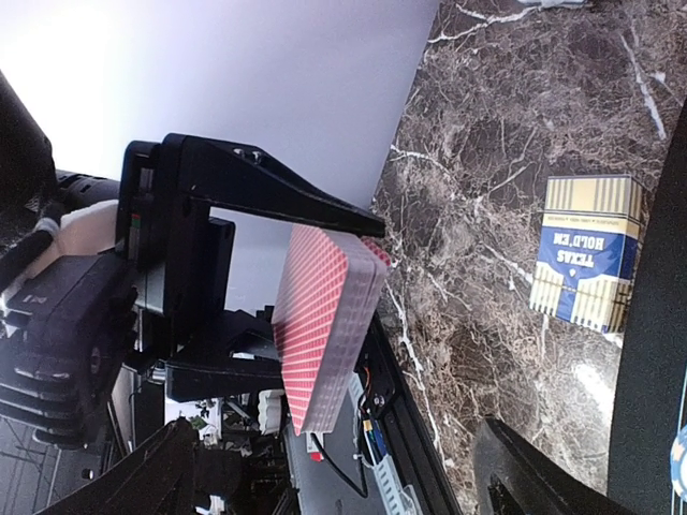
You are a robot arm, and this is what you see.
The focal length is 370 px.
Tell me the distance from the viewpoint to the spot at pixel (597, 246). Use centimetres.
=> 17.4 centimetres
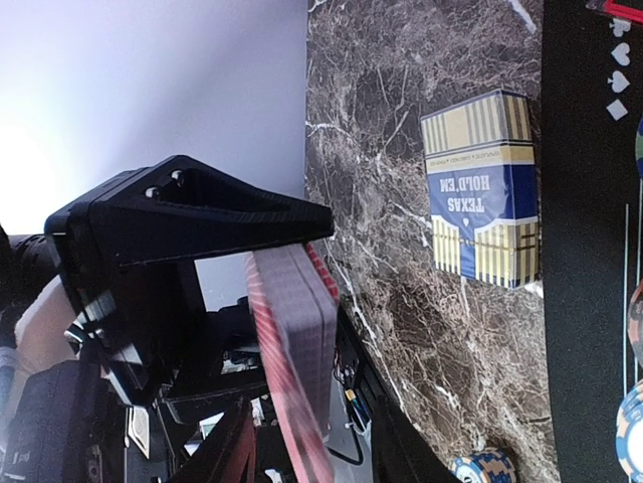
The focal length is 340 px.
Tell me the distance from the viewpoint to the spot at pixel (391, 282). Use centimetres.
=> 29.7 centimetres
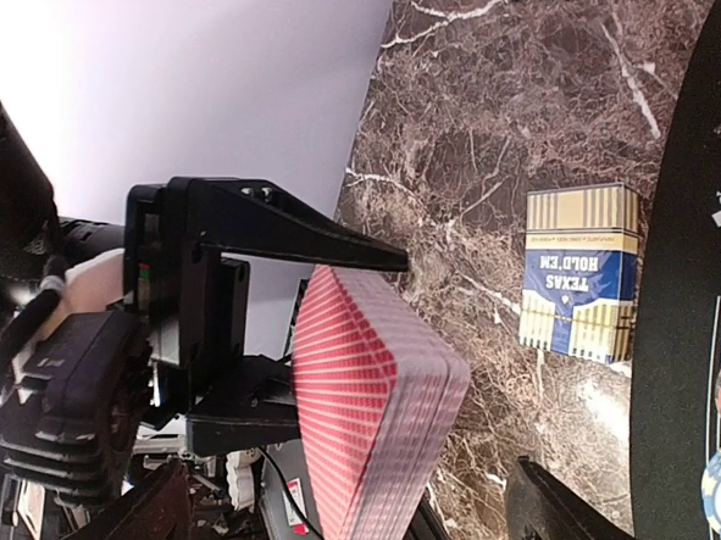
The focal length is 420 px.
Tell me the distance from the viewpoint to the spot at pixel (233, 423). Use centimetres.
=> 14.8 centimetres
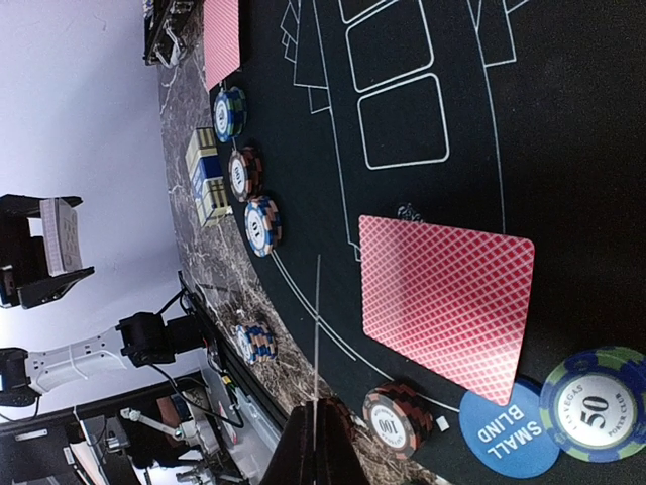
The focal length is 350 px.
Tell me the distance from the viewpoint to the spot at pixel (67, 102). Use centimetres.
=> 54.5 centimetres
